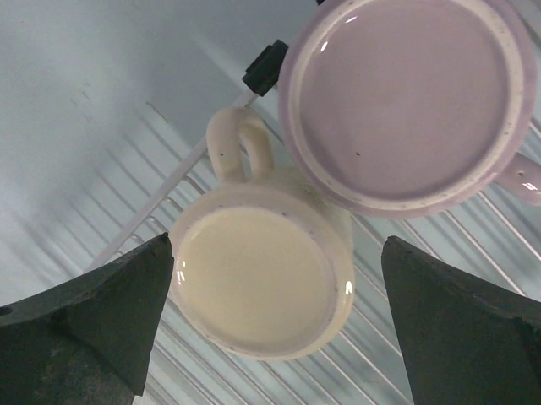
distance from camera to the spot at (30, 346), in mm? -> approximately 65 millimeters
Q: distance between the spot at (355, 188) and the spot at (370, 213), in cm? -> approximately 1.4 centimeters
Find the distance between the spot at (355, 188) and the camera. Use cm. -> approximately 16.1 centimeters
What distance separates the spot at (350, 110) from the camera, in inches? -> approximately 6.0 inches
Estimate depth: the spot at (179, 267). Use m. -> approximately 0.191 meters
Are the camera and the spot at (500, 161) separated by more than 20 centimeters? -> no
